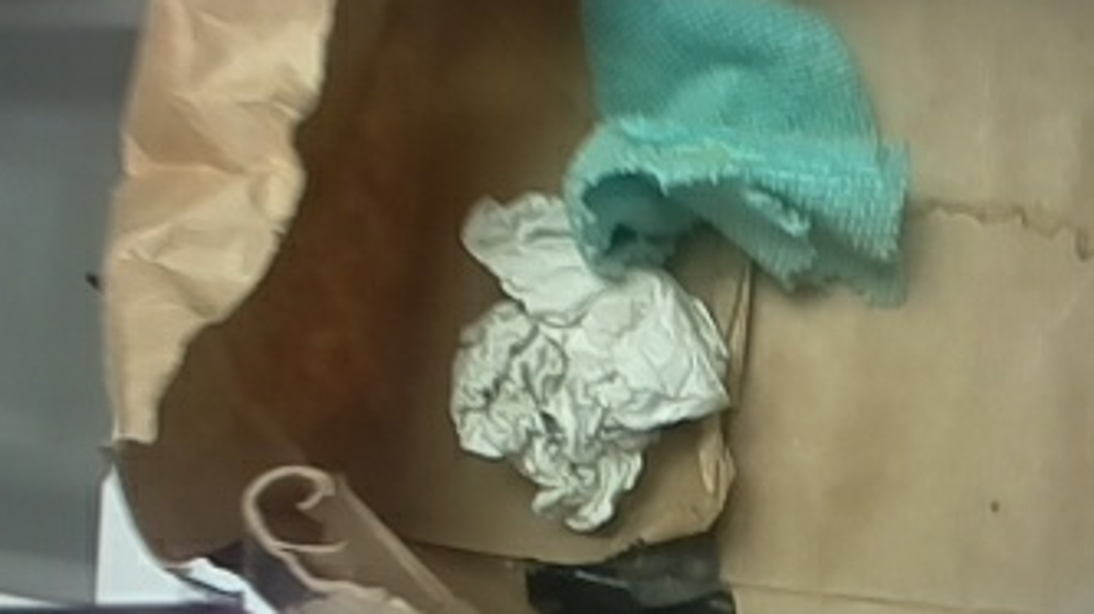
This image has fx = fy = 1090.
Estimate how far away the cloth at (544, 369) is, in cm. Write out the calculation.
Actual size: about 5.1 cm
Edge pixels: (473, 451), (628, 273)
Apparent size = sqrt((628 - 473)^2 + (451 - 273)^2) = 236 px
Depth = focal length * actual size / apparent size = 1090 * 5.1 / 236 = 23.6 cm
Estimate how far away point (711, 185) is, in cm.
20.8
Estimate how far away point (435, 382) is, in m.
0.266
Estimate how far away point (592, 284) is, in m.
0.227
